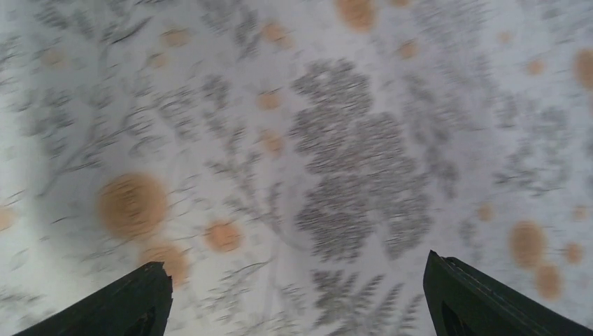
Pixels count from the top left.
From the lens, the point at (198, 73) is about 19.0 cm away.
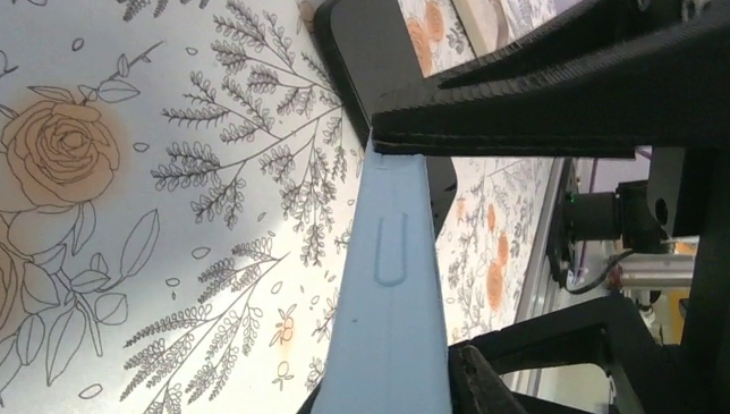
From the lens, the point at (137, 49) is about 14.5 cm away.
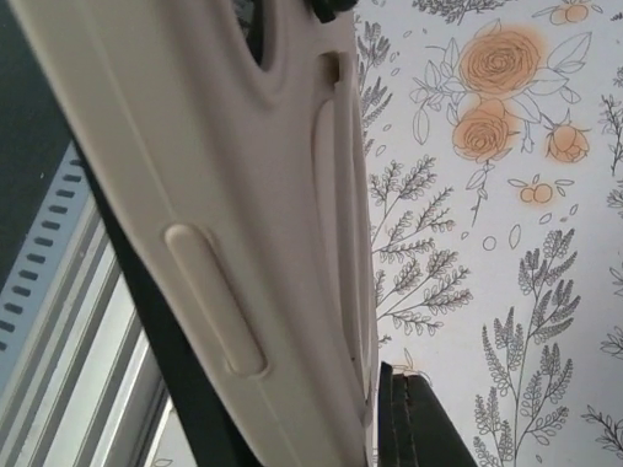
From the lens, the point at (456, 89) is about 26.0 cm away.
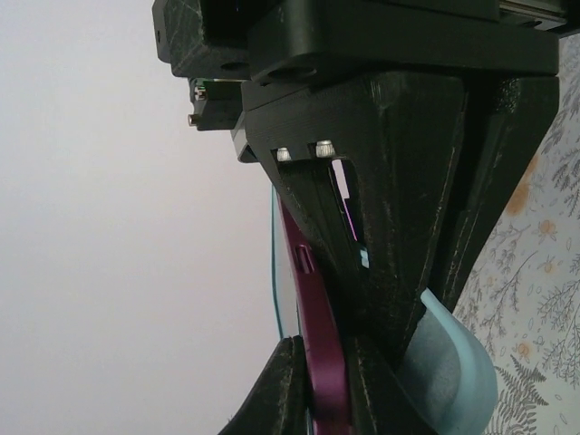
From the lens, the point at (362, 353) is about 7.8 cm away.
